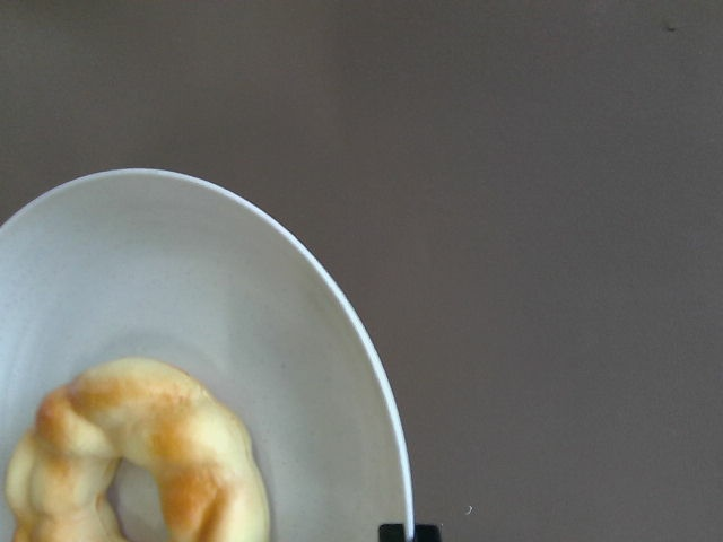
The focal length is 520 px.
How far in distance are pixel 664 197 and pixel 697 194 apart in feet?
0.04

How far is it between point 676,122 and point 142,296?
241 mm

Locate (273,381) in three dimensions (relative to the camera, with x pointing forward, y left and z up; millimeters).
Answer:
(192, 33, -41)

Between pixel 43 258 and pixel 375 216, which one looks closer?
pixel 43 258

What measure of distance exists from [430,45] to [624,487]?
0.24 meters

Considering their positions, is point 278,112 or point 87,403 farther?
point 278,112

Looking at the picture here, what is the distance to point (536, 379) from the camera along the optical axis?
0.26m

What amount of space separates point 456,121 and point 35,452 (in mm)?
234

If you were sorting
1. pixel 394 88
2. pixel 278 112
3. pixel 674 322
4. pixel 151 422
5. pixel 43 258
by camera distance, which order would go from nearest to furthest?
pixel 151 422 < pixel 43 258 < pixel 674 322 < pixel 394 88 < pixel 278 112

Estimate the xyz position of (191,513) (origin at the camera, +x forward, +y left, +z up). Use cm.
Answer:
(17.2, 5.6, -8.0)

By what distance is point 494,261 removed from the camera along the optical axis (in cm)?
26.1

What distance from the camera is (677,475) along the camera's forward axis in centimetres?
23.7

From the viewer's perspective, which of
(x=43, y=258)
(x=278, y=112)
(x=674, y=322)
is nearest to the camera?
(x=43, y=258)

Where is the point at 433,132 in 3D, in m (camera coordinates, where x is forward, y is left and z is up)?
(0.270, -0.036, 0.071)

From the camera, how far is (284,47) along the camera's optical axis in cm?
29.6

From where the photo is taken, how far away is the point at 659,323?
0.24 m

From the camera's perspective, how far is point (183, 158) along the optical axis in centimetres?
31.9

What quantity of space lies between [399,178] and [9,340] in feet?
0.63

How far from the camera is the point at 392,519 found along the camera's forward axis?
0.573ft

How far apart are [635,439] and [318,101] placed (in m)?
0.23

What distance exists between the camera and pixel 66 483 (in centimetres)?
19.3

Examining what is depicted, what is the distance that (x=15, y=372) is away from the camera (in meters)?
0.22

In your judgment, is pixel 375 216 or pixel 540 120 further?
pixel 375 216
